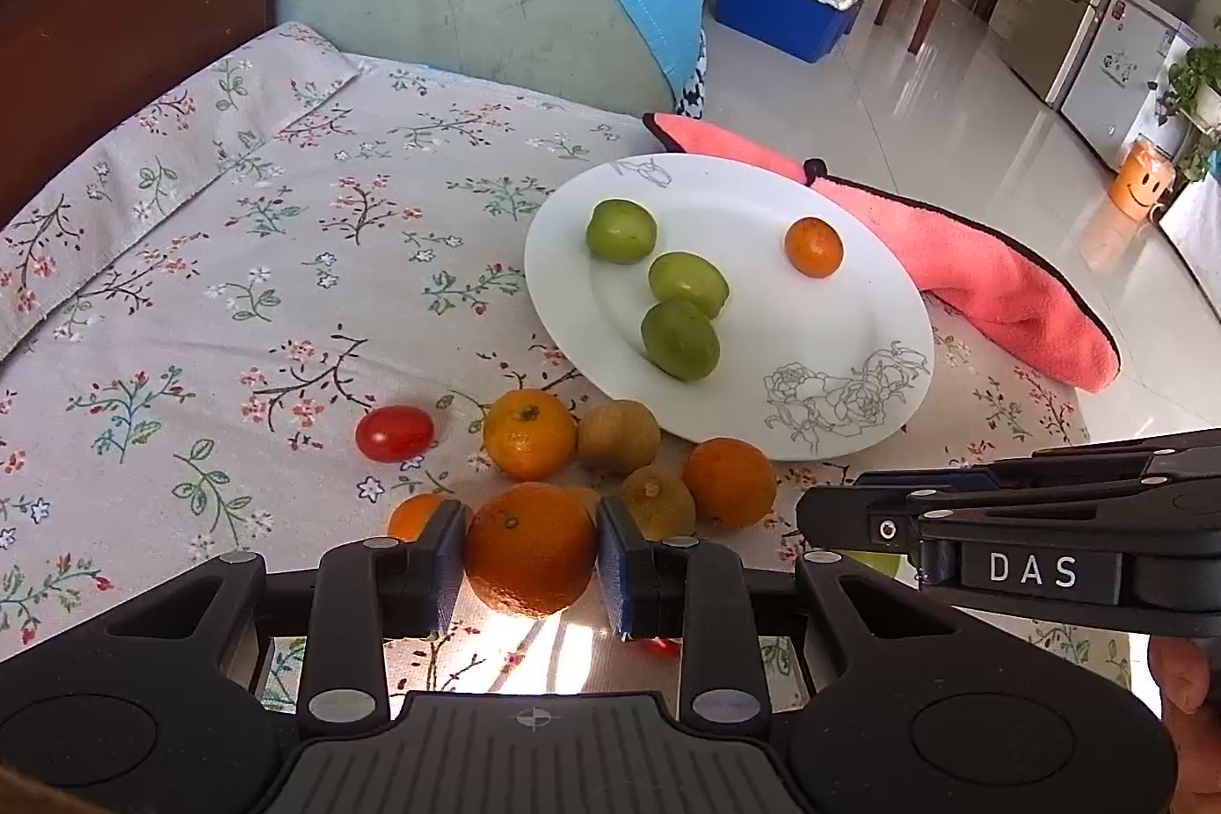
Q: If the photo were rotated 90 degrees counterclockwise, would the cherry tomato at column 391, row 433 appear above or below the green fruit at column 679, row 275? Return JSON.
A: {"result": "below"}
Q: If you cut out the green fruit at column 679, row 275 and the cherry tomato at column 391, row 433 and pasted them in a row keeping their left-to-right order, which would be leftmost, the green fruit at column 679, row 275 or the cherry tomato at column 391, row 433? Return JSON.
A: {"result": "the cherry tomato"}
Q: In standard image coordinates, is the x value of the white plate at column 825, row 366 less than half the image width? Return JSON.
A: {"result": "no"}
